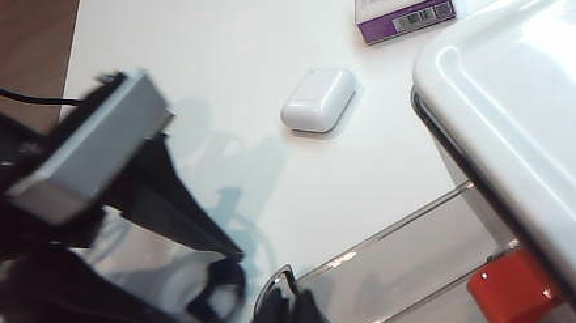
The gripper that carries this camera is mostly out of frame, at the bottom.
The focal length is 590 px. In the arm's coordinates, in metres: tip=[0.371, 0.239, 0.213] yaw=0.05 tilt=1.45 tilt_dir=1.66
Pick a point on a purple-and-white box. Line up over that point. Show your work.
Purple-and-white box: at (407, 0)
Going straight down, the gripper lands: below the image
Error right in the image ≈ -0.002 m
Error up in the image ≈ 0.340 m
Image right, in the arm's axes = (cos(yaw), sin(yaw)) = (cos(0.05), sin(0.05)) = (0.999, 0.050)
Image up, in the arm's axes = (-sin(yaw), cos(yaw)) = (-0.050, 0.999)
Move = error right × image right + error up × image up = -0.002 × (0.999, 0.050) + 0.340 × (-0.050, 0.999) = (-0.019, 0.340) m
Target = tip + move = (0.371, 0.239) + (-0.019, 0.340) = (0.352, 0.579) m
Length of the move = √((-0.019)² + 0.340²) = 0.341 m
Lined up to begin with (within 0.02 m)? 0.341 ≥ 0.02, so no
